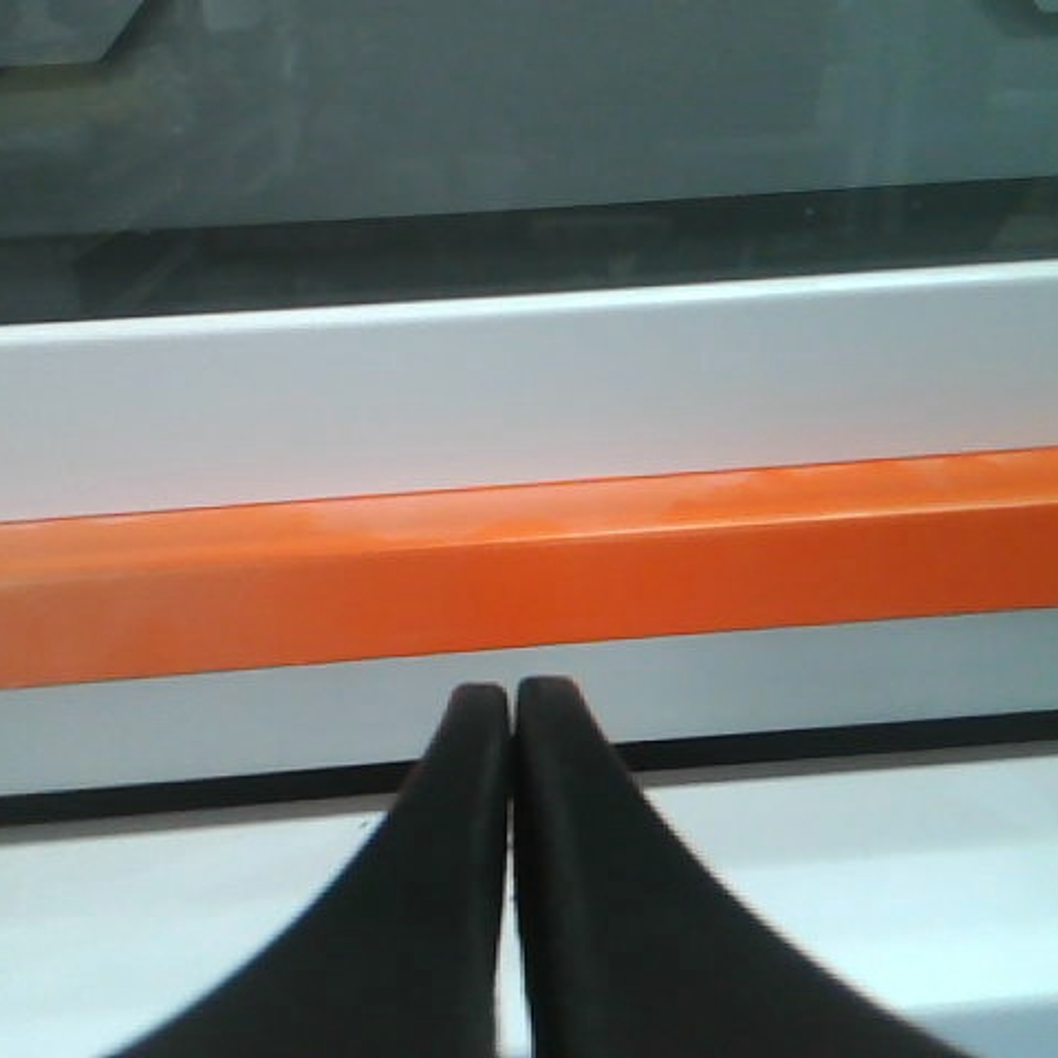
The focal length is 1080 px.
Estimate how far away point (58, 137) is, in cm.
85.9
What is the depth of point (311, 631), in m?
0.193
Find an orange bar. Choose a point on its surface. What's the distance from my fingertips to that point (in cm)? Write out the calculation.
Where the fingertips would meet: pixel (519, 755), depth ≈ 12.0 cm
Orange bar: pixel (538, 563), depth ≈ 19.2 cm
Forward = object depth - fingertip depth = 19.2 - 12.0 = 7.2 cm
Right of the fingertips ≈ 0.4 cm
Down from the fingertips ≈ -1.6 cm
Total distance = √(forward² + right² + down²) = √(7.2² + 0.4² + (-1.6)²) = 7.4 cm
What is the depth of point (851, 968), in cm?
19.7
